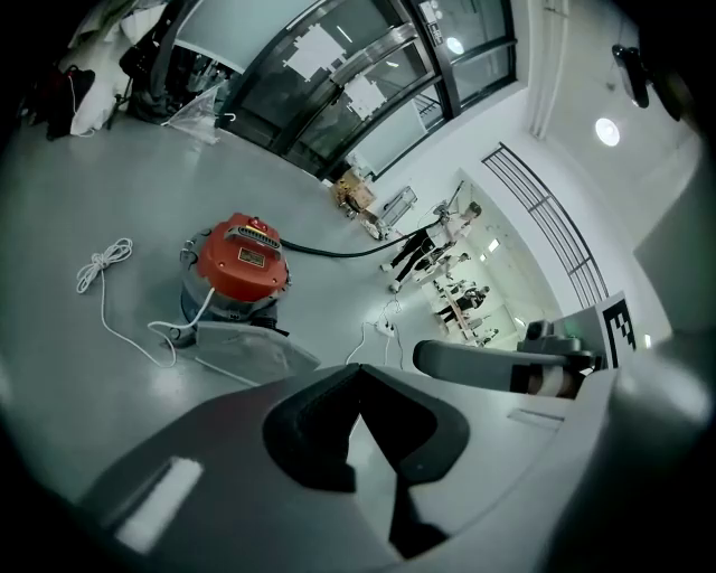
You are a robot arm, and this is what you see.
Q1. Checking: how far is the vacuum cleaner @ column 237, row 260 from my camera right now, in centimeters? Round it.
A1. 32 centimeters

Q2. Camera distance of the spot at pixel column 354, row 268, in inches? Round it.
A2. 69 inches

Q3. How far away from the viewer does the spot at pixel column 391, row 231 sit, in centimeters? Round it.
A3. 399 centimeters

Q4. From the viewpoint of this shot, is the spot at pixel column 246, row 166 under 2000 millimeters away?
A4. yep

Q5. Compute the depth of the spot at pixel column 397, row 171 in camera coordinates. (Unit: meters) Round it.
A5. 2.76 meters

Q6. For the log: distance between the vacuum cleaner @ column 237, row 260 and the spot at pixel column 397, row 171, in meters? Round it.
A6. 3.34 meters

